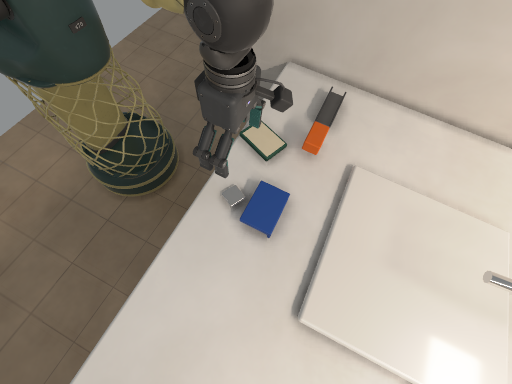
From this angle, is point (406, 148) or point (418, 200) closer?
point (418, 200)

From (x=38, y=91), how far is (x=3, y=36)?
306 mm

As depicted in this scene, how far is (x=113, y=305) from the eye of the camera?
134.5 cm

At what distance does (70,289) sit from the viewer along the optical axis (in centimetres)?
136.3

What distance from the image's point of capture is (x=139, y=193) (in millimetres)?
1594

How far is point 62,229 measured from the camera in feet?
4.928

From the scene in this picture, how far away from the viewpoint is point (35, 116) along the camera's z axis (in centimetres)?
185.0

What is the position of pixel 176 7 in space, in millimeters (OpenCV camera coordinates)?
(-74, -172, 223)

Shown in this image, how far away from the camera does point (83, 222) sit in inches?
60.23

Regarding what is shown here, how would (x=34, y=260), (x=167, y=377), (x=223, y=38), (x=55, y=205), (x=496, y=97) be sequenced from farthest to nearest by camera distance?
(x=55, y=205), (x=34, y=260), (x=496, y=97), (x=167, y=377), (x=223, y=38)

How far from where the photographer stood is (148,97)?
6.605ft

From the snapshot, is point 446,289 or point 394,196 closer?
point 446,289

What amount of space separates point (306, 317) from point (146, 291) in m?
0.374

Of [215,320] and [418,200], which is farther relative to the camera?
[418,200]

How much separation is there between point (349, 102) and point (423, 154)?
0.304m

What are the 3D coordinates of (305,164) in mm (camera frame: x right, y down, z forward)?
(154, -85, 741)

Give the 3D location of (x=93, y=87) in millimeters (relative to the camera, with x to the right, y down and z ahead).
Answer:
(-845, -543, 1242)

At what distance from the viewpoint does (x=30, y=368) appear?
120.1 centimetres

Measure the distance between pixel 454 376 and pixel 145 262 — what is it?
4.747 feet

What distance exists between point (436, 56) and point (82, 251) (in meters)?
1.922

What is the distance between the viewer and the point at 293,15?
80.7 centimetres

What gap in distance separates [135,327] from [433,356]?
0.657 m

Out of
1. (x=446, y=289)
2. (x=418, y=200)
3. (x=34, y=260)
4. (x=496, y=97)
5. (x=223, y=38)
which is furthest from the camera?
(x=34, y=260)
